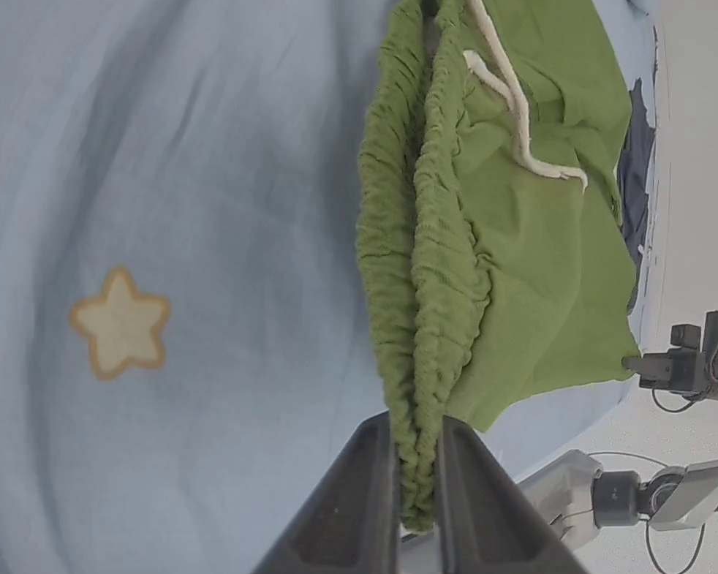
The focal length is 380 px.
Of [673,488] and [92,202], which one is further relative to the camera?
[673,488]

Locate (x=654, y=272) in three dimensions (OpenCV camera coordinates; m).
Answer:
(0.761, -0.013, 0.808)

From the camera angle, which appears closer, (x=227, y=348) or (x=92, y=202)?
(x=92, y=202)

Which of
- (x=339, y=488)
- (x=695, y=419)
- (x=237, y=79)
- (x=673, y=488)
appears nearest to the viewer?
(x=339, y=488)

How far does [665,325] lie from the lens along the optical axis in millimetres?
774

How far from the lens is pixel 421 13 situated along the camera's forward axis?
0.464ft

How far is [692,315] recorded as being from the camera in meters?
0.72

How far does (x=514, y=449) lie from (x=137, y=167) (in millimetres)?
389

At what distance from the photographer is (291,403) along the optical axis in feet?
0.57

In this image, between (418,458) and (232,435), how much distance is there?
0.337 ft

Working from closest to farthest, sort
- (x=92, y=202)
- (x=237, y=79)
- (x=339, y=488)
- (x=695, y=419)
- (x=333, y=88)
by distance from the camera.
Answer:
(x=339, y=488) → (x=92, y=202) → (x=237, y=79) → (x=333, y=88) → (x=695, y=419)

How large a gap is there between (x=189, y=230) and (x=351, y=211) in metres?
0.08

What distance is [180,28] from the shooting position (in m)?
0.11

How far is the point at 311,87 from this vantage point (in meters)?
0.15

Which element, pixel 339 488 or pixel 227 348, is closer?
pixel 339 488

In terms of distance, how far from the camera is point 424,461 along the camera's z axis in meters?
0.08

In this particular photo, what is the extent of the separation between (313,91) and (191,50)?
5.6 cm

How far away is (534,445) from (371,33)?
1.430 ft

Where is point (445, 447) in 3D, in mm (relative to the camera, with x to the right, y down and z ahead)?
(19, 37, 82)

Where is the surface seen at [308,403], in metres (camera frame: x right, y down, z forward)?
(-0.025, 0.055, 0.181)

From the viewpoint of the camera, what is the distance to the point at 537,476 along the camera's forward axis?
43.2cm

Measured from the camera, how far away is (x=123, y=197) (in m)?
0.12

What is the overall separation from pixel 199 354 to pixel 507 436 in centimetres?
29.9
